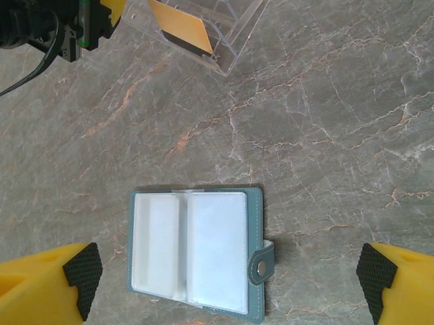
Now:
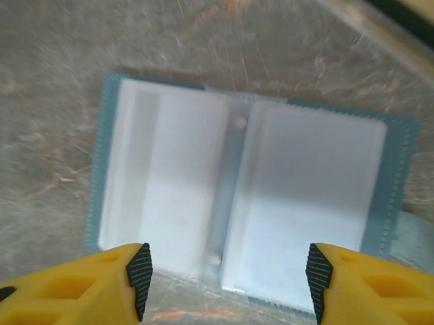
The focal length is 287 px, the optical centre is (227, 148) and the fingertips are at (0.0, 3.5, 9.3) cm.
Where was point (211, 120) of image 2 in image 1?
[171, 207]
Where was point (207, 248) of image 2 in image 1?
[179, 279]
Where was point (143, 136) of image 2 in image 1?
[145, 220]
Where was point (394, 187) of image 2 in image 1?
[256, 227]
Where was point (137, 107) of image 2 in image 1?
[141, 206]
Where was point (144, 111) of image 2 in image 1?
[144, 208]
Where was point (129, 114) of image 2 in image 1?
[138, 210]
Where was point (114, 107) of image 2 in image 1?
[133, 208]
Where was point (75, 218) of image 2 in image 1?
[124, 274]
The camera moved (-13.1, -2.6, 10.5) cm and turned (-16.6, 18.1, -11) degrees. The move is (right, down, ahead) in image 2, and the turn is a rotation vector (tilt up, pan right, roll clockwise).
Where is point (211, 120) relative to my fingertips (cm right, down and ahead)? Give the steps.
Same point in image 1: (171, 207)
Lens distortion: small
With the camera's turn undone = (171, 207) rotated by (16.6, -18.1, 11) degrees = (65, 102)
Shift in x = 65 - 211 = -146 px
Pixels from centre = 65 - 227 = -162 px
Depth = (focal length × move right - pixels from centre × move ahead) / shift = (287 × (-13.1) - (-162) × 10.5) / (-146) = (-3759.7 - (-1701)) / (-146) = -2058.7 / (-146) = 14.1 cm
Right of the camera = (x - centre x) × depth / focal length = (211 - 227) × 14.1 / 287 = -0.8 cm
Down from the camera = (y - centre y) × depth / focal length = (120 - 148) × 14.1 / 287 = -1.4 cm
From the fingertips = (right, down, depth) - fingertips = (-0.8, -1.4, 14.1) - (0.0, 3.5, 9.3) = (-0.8, -4.9, 4.8) cm
Between the fingers? no
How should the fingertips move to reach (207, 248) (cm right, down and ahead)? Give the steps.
Same point in image 1: (179, 279)
Lens distortion: small
With the camera's turn undone = (179, 279) rotated by (16.6, -18.1, 11) degrees = (67, 177)
Shift in x = 67 - 207 = -140 px
Pixels from centre = 67 - 227 = -160 px
Depth = (focal length × move right - pixels from centre × move ahead) / shift = (287 × (-13.1) - (-160) × 10.5) / (-140) = (-3759.7 - (-1680)) / (-140) = -2079.7 / (-140) = 14.9 cm
Right of the camera = (x - centre x) × depth / focal length = (207 - 227) × 14.9 / 287 = -1.0 cm
Down from the camera = (y - centre y) × depth / focal length = (248 - 148) × 14.9 / 287 = 5.2 cm
From the fingertips = (right, down, depth) - fingertips = (-1.0, 5.2, 14.9) - (0.0, 3.5, 9.3) = (-1.0, 1.7, 5.6) cm
Between the fingers? no
